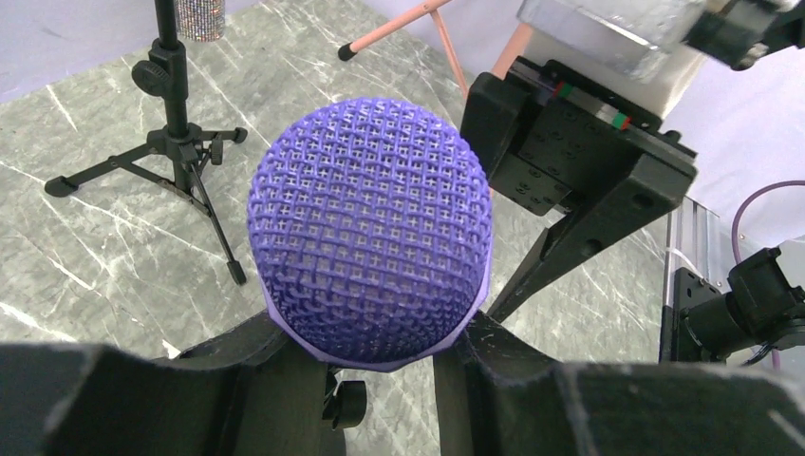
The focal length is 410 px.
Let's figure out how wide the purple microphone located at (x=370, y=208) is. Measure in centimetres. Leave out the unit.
4.4

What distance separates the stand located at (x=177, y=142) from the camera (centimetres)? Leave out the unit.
31.6

